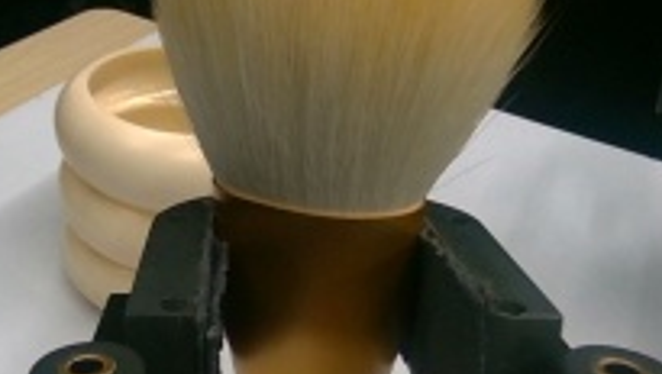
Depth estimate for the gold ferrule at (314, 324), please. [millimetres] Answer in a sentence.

From where the picture was taken, the gold ferrule at (314, 324) is about 88 millimetres away.

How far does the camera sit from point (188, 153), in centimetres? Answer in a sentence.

Point (188, 153) is at a depth of 25.6 centimetres.

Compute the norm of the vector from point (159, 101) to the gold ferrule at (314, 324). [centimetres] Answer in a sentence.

Measured point to point, point (159, 101) and the gold ferrule at (314, 324) are 24.6 centimetres apart.

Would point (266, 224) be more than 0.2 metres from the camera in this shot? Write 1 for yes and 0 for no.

0

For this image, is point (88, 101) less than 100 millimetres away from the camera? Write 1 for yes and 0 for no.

0

